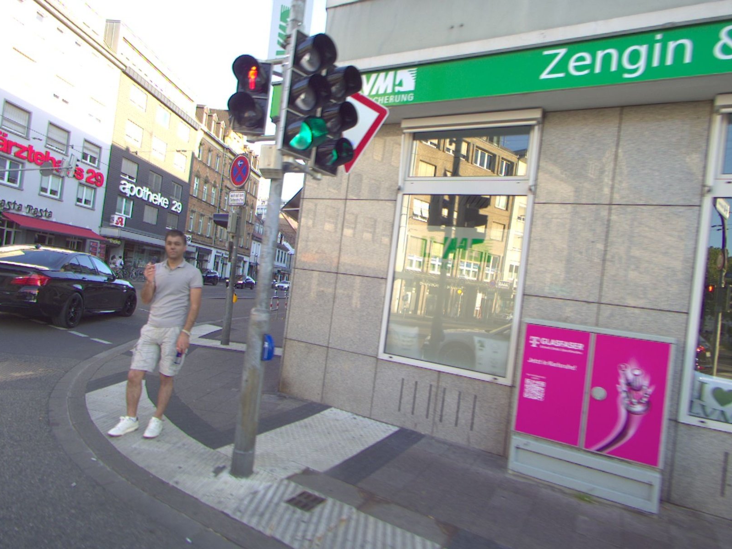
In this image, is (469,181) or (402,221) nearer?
(469,181)

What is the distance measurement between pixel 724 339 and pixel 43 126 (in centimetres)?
3647

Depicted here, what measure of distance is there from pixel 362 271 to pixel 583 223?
7.72 feet

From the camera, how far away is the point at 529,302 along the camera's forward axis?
4369 millimetres

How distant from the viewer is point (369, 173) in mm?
5348

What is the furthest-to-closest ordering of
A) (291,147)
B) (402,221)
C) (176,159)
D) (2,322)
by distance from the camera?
(176,159), (2,322), (402,221), (291,147)

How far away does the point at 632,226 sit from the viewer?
13.1 feet

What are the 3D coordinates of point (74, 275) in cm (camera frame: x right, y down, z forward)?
(-556, 2, 858)

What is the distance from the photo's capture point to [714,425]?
3615 mm

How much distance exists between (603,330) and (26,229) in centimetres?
3206

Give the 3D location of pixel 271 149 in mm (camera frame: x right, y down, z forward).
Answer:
(-692, -875, 3305)

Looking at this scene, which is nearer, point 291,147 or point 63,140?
point 291,147

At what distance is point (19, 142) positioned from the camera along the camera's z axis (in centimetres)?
2778

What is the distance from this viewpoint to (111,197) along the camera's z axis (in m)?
36.6

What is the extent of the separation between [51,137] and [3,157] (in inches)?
164

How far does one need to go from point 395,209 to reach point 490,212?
13.4 ft

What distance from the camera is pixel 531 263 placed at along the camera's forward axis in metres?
4.37

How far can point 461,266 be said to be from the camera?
15.3ft

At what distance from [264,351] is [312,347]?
3751 millimetres

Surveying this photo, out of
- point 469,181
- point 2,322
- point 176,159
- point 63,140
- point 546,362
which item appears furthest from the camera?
point 176,159

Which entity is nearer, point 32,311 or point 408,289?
point 408,289

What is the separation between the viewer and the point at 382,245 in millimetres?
5195

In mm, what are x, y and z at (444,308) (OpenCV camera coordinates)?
(833, 350, 4770)
